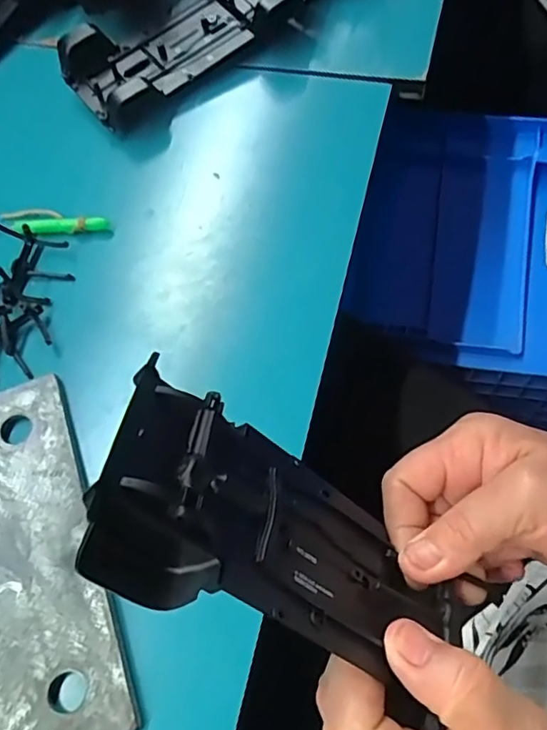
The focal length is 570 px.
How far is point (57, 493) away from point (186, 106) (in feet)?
0.977

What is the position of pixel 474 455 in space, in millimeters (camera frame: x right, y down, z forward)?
(88, 40, 242)

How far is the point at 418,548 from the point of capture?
229mm

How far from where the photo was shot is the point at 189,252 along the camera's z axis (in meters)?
0.379

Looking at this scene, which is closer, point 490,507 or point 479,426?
point 490,507

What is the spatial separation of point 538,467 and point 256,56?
1.210 ft

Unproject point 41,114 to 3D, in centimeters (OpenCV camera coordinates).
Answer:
(-18.1, -19.4, 47.4)

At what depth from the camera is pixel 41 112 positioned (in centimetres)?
47.4

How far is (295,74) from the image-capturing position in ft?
1.463

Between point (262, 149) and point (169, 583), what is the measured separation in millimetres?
330

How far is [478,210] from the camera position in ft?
1.968

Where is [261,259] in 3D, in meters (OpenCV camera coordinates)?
(-0.008, -0.066, 0.374)

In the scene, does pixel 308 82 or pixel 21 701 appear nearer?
pixel 21 701

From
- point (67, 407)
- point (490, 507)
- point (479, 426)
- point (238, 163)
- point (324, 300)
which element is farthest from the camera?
point (238, 163)

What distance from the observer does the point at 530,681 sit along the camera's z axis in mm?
295

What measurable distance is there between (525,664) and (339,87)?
40.4cm

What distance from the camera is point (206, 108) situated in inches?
17.44

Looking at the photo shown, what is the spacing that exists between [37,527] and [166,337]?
0.424ft

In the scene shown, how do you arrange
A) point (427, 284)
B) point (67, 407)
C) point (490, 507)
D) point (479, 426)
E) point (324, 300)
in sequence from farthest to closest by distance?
point (427, 284) → point (324, 300) → point (67, 407) → point (479, 426) → point (490, 507)

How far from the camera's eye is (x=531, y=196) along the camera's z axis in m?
0.594

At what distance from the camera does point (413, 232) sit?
586 mm

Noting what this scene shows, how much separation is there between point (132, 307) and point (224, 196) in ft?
0.332

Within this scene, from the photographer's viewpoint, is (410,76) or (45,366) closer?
(45,366)
